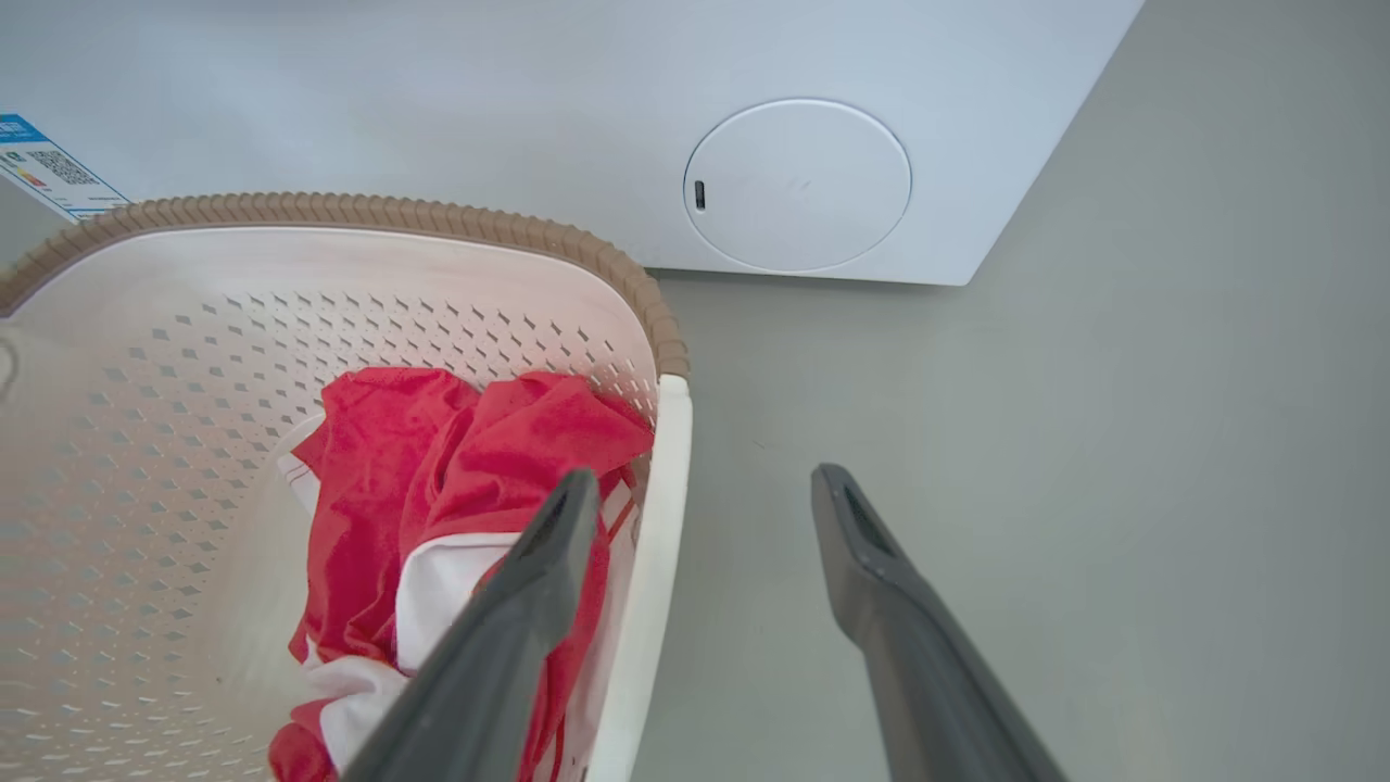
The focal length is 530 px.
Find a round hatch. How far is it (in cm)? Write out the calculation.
Position in the image: (798, 186)
Endpoints: (683, 185), (910, 185)
Size in the image = 910 - 683 = 227 px
Physical size ~ 10.9 cm
Distance = focal length * physical size / size in the image = 530 * 10.9 / 227 = 25.4 cm
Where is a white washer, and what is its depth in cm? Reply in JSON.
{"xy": [434, 87], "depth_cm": 22.8}
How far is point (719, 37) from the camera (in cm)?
19.2
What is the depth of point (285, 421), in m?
0.297
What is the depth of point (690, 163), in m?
0.252
